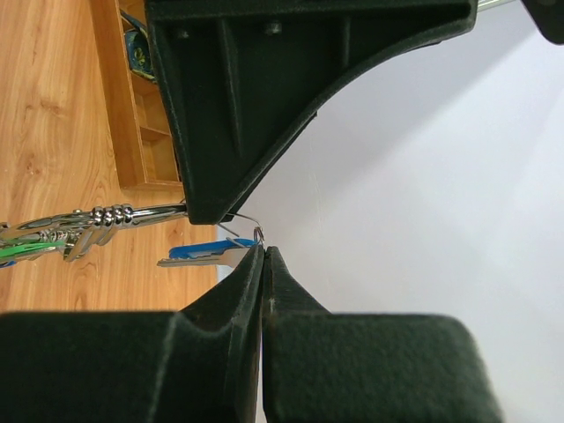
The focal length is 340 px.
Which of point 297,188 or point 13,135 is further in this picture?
point 297,188

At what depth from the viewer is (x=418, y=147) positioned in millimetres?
726

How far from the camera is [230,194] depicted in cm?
13.8

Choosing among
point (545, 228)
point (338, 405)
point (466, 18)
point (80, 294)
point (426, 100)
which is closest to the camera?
point (338, 405)

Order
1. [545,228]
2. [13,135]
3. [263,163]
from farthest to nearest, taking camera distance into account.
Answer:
1. [545,228]
2. [13,135]
3. [263,163]

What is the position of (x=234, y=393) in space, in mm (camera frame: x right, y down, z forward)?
(-8, 33, 61)

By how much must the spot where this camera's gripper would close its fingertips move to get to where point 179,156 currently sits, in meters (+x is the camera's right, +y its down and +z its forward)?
(-0.032, -0.040, -0.016)

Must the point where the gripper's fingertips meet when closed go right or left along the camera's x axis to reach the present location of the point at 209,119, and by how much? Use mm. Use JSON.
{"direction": "left", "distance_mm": 19}

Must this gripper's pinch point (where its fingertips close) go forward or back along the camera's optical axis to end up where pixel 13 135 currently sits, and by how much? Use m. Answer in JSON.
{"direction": "forward", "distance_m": 0.230}

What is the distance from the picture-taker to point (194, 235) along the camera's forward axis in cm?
70.2

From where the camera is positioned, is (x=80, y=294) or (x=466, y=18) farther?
(x=80, y=294)

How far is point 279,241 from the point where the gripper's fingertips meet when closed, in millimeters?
617

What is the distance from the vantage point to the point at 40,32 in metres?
0.44

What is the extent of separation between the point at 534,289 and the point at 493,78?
433 mm

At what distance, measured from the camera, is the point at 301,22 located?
10.8cm

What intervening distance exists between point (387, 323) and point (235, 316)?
0.05 metres

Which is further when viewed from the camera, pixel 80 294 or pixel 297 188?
pixel 297 188

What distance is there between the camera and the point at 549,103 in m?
0.67

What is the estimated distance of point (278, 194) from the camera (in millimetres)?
799

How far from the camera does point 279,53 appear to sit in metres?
0.11

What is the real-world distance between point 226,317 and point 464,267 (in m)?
0.67

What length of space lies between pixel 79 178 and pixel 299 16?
1.458 feet

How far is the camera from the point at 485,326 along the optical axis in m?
0.60

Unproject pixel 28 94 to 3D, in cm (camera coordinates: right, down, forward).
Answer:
(-30.0, -13.7, 40.5)

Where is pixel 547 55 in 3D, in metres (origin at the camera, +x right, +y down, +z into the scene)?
(0.548, -0.315, 0.694)

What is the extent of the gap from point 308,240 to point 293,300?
0.66m

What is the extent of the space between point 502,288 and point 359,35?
652 millimetres
